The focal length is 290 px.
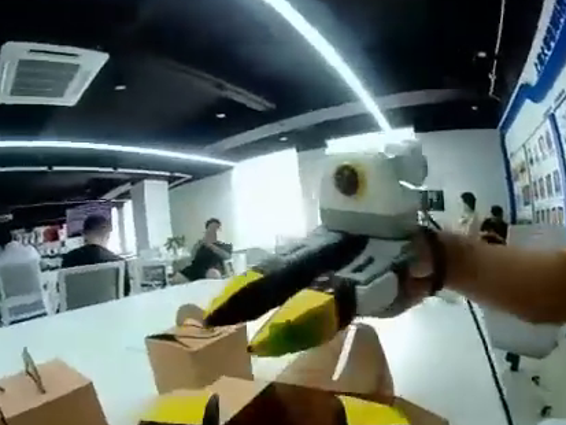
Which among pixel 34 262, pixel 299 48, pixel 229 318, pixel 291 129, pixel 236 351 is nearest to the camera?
pixel 229 318

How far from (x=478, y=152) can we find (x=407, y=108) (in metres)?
1.221

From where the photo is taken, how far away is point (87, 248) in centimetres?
150.5

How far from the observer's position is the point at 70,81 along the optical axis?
5.829 feet

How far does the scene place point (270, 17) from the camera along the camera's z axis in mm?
2055

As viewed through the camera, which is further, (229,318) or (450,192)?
(450,192)

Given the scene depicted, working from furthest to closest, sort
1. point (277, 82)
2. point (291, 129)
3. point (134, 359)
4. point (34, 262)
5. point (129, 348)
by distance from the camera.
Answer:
1. point (291, 129)
2. point (277, 82)
3. point (34, 262)
4. point (129, 348)
5. point (134, 359)

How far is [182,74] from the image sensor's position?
8.626 ft

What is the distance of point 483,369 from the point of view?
276mm

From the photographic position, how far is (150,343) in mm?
301

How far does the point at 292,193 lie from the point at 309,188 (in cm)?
31.2

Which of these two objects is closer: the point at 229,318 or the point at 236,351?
the point at 229,318

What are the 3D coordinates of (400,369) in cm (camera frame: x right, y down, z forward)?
(16.4, 20.4, 32.6)

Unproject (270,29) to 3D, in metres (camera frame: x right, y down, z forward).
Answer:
(-0.083, -1.661, 2.224)

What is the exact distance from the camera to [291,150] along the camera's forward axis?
505.7 cm

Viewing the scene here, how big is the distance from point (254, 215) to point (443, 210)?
10.596ft

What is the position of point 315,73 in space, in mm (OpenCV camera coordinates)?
(386, -1619, 3059)

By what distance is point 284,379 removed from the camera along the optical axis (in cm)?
19.4

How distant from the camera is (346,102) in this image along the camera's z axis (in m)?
3.857

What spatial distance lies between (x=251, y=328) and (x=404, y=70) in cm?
336.2

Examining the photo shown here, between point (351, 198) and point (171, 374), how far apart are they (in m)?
0.277

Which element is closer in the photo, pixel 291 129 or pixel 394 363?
pixel 394 363

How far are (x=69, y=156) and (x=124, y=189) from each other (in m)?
1.823
